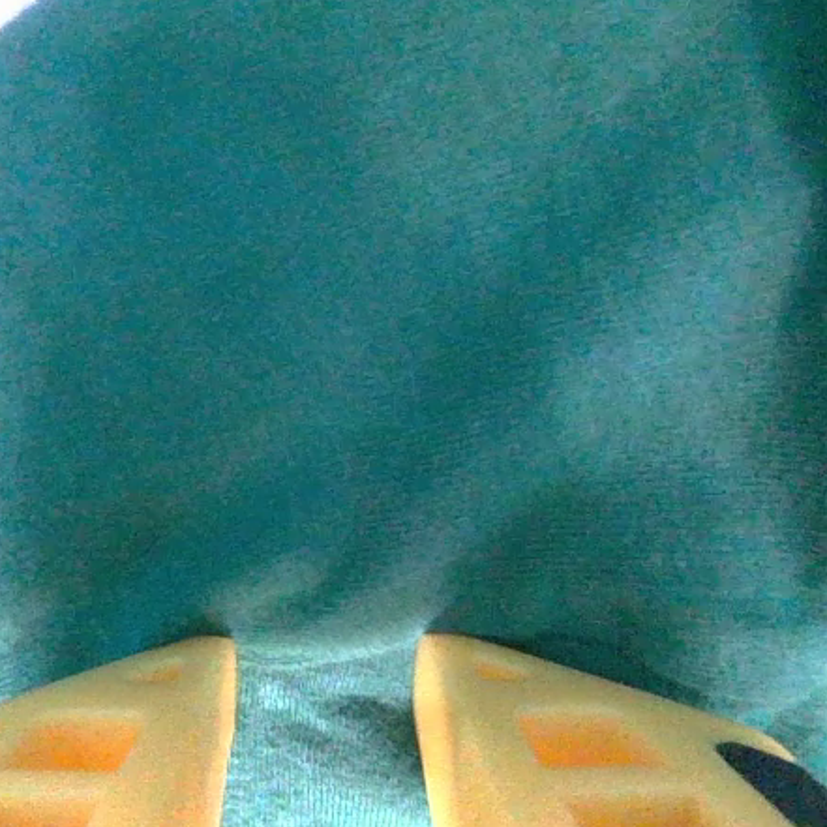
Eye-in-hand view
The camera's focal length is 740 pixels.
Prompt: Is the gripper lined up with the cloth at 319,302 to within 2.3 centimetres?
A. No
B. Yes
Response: A. No

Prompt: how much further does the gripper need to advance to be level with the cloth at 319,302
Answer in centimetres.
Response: 0.9 centimetres

